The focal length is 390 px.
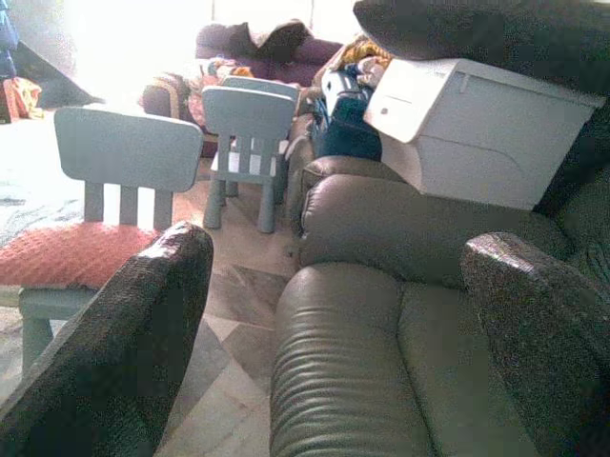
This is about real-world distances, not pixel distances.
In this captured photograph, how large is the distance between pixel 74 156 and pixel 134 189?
0.162 m

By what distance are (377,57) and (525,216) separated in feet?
2.325

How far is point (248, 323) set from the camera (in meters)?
1.275

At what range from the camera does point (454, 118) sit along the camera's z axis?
818 mm

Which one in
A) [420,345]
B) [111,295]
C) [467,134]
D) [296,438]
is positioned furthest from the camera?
[467,134]

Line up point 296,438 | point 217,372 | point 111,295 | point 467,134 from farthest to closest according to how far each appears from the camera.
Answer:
point 217,372 → point 467,134 → point 296,438 → point 111,295

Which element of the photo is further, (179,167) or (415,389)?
(179,167)

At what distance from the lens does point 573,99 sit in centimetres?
84.7

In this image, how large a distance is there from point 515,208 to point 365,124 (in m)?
0.485

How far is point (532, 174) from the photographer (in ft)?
3.021

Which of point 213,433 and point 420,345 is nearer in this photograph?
point 420,345

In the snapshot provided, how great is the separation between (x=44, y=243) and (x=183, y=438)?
0.556 meters

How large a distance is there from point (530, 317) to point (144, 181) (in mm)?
1051

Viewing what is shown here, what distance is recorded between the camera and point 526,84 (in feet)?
2.690

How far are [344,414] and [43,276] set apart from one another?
0.703m

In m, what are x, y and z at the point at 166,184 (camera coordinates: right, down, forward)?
(-0.369, -0.097, 1.015)

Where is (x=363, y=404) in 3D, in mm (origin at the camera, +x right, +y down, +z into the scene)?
(82, 262, 548)

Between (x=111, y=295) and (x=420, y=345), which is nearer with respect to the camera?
(x=111, y=295)

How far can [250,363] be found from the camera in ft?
3.707

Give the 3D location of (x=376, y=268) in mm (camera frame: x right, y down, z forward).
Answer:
(153, 102, 836)

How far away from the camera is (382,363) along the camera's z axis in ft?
2.075

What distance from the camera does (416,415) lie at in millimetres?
563

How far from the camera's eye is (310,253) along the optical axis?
2.738 ft
